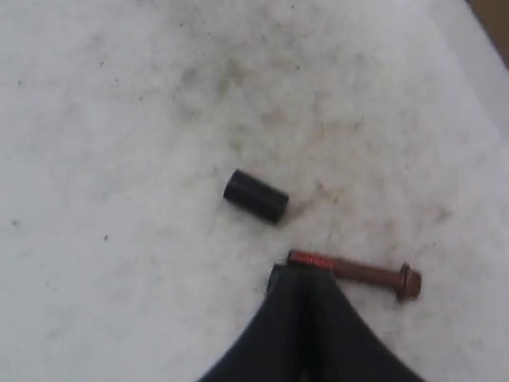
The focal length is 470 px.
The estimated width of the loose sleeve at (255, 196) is 0.017 meters.
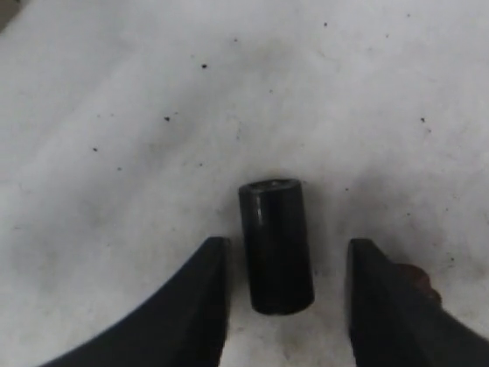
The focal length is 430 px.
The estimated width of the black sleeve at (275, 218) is 0.018 meters.
